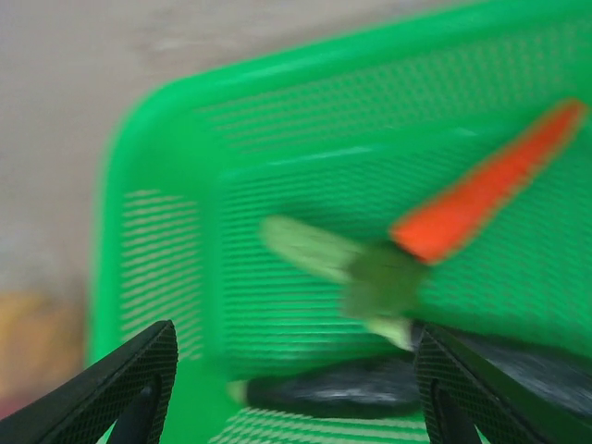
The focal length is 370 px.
Question: I need to know: is the spot at pixel <352, 431> over 200 millimeters from the camera?
Answer: yes

Question: Locate the green basket with one point.
Answer: <129, 166>

Question: Can the camera see the dark eggplant right now?
Answer: yes

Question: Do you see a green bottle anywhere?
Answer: no

Question: How far back from the lens is the spot at pixel <406, 358>? Measure in millimeters.
Answer: approx. 238 millimeters

